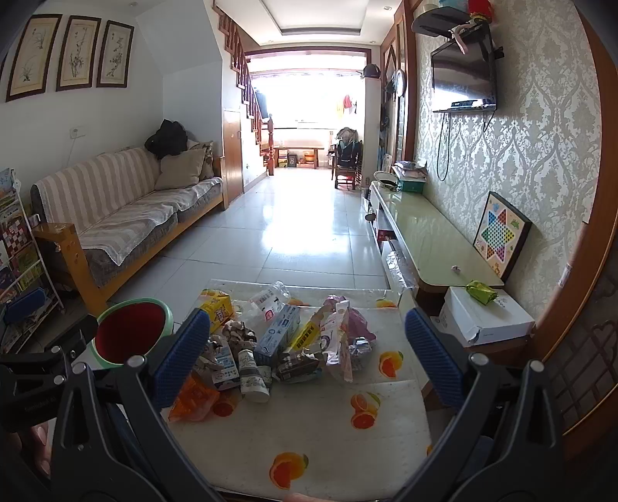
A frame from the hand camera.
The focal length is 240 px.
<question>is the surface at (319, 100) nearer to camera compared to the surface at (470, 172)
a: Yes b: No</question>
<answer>b</answer>
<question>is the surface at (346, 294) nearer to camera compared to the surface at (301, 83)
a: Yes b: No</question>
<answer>a</answer>
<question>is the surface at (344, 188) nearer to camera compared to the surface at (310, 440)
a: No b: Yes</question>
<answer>a</answer>
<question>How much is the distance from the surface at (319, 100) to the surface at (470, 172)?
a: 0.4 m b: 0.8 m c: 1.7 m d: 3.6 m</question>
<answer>d</answer>
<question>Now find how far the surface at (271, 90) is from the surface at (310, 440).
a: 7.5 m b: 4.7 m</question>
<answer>b</answer>
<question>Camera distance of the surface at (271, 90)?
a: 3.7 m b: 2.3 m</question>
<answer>a</answer>
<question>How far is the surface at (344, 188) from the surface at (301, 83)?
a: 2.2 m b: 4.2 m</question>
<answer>a</answer>
